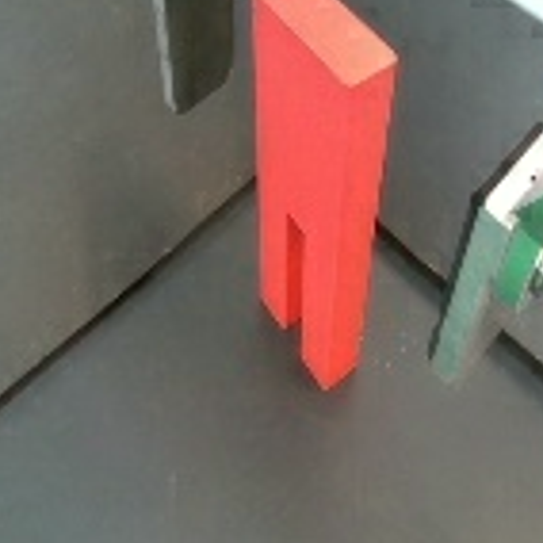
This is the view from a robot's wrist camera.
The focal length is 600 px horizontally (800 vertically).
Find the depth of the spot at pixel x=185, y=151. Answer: 37 centimeters
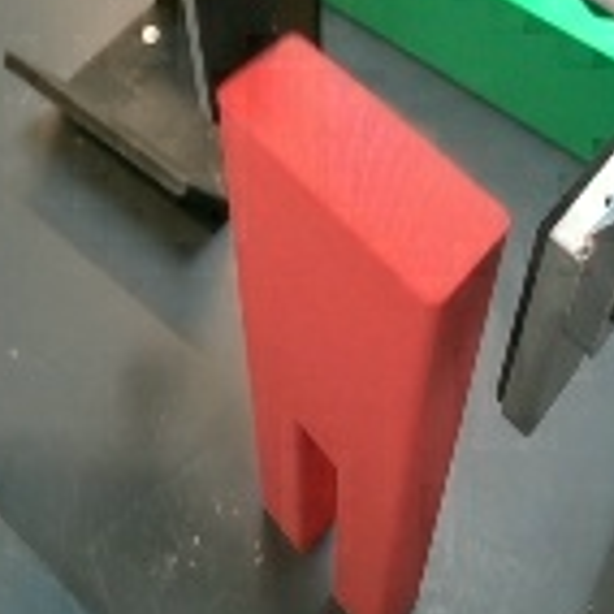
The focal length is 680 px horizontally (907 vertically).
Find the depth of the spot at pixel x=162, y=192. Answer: 35 centimeters
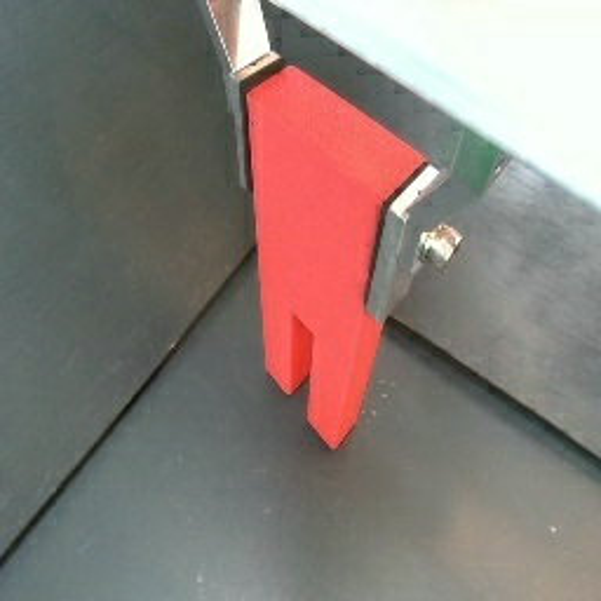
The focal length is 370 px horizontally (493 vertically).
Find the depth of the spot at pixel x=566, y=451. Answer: 23 centimeters
